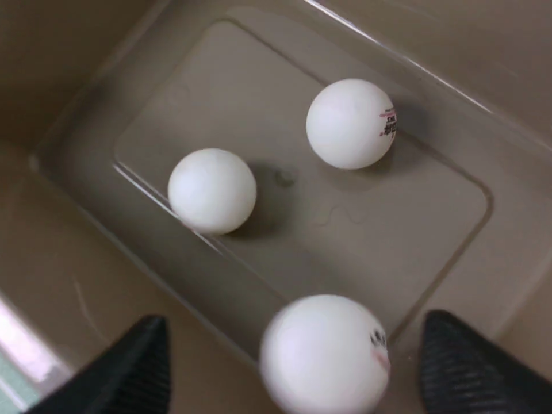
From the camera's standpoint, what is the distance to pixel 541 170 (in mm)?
276

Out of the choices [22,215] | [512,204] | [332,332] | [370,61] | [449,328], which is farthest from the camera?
[370,61]

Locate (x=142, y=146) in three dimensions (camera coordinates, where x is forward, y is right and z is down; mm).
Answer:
(316, -81, -37)

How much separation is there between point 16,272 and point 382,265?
6.84 inches

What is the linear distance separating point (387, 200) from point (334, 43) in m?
0.101

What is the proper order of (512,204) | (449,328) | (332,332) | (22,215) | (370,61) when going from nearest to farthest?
(449,328) < (332,332) < (22,215) < (512,204) < (370,61)

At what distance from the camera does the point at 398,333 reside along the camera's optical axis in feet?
0.876

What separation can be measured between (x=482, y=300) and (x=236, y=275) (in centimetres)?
12.9

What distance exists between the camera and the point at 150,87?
1.067ft

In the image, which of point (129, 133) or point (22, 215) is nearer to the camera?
point (22, 215)

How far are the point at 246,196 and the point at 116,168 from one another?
9.6 centimetres

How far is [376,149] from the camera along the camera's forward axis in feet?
0.860

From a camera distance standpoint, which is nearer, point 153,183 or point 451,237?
point 451,237

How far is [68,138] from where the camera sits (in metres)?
0.318

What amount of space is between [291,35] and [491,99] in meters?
0.121

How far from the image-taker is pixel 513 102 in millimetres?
279

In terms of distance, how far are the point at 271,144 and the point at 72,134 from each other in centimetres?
12.2

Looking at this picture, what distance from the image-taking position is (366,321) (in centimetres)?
22.1

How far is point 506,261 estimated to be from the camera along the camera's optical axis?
10.56 inches

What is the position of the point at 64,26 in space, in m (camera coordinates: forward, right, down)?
(0.282, -0.113, -0.097)

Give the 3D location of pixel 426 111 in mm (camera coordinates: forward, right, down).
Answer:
(293, 84, -53)

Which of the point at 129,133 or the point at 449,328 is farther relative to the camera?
the point at 129,133

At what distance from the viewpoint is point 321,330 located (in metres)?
0.212
